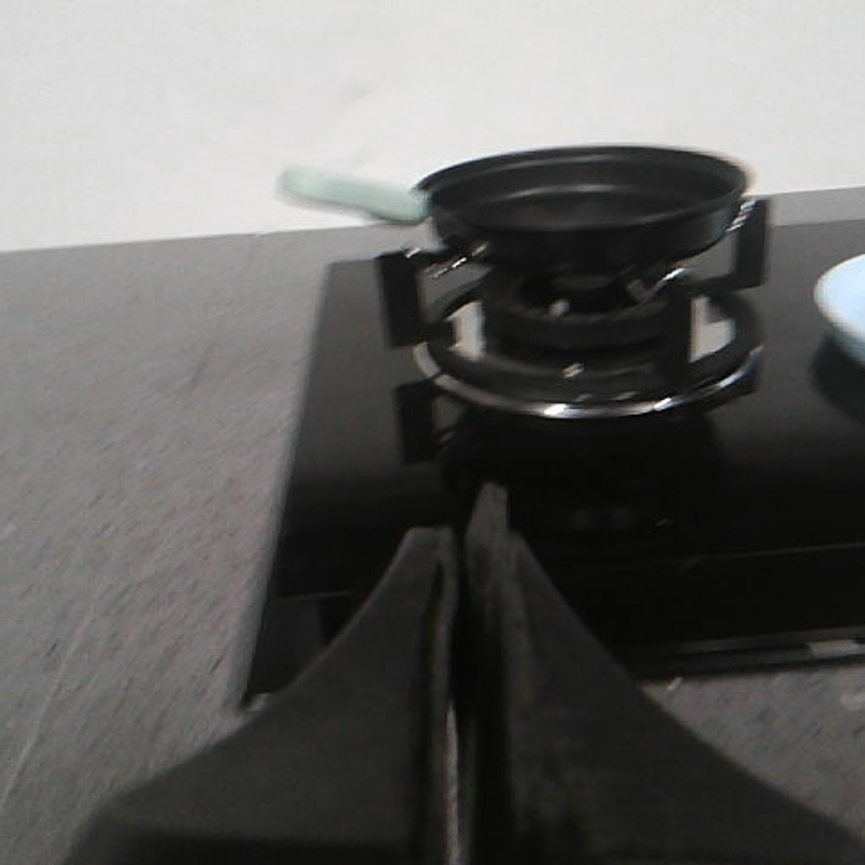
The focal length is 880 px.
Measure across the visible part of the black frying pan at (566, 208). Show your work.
Real size ≈ 16.9 cm
Opposite edges: (364, 209), (737, 209)
Size in the image = 737 − 364 = 373 px
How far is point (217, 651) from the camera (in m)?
0.287
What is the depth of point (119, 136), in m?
0.666
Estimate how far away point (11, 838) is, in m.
0.230
